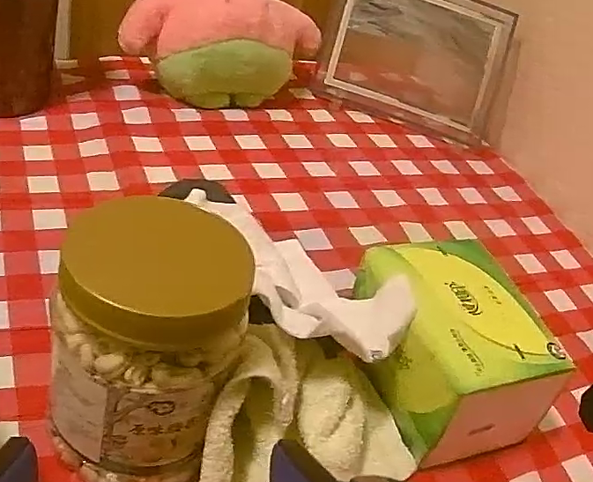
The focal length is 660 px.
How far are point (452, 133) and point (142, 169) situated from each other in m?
0.392

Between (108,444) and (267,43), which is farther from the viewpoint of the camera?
(267,43)

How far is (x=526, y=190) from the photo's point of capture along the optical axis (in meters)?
0.749

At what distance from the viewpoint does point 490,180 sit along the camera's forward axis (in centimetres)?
74.8

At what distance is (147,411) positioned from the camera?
0.989 feet

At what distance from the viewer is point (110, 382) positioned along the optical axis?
0.292 m

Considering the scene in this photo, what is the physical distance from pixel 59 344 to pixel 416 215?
0.422m

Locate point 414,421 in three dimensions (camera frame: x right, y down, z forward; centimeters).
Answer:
(7.6, 11.0, 39.8)

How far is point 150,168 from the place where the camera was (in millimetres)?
608

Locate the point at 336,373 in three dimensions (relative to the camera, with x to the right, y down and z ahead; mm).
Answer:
(25, 78, 391)

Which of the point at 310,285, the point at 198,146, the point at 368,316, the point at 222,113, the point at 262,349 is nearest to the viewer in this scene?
the point at 262,349

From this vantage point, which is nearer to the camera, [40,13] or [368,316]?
[368,316]

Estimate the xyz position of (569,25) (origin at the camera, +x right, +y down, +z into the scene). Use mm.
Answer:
(325, -248, 692)

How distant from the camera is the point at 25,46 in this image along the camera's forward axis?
2.003 ft

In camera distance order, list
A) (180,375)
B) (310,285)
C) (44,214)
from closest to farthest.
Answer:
1. (180,375)
2. (310,285)
3. (44,214)

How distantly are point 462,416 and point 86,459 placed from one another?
21.5 centimetres

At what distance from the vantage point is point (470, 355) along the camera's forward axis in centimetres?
37.1

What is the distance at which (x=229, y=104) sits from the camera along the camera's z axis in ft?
2.422

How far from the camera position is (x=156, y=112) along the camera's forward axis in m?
0.698

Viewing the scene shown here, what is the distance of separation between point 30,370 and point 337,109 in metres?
0.520

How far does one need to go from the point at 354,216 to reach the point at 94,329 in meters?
0.373

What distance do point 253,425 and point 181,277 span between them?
4.12 inches

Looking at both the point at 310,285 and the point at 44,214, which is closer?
the point at 310,285
